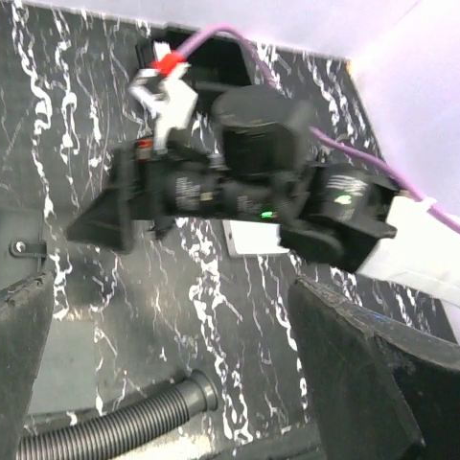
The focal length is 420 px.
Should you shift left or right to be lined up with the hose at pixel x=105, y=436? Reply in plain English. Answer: Easy: left.
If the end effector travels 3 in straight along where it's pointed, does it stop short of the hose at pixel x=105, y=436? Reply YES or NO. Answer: NO
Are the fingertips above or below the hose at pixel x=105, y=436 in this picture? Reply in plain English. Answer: In the picture, the fingertips are above the hose at pixel x=105, y=436.
